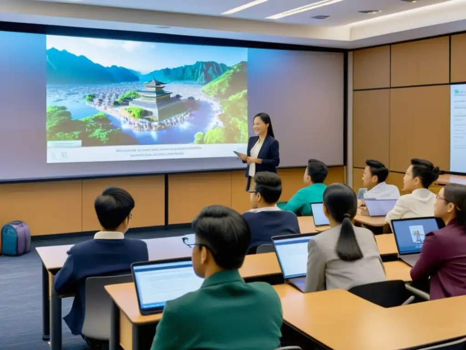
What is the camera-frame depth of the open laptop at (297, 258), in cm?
297.3
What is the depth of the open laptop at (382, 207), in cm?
496.1
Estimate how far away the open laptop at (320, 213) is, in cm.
444.1
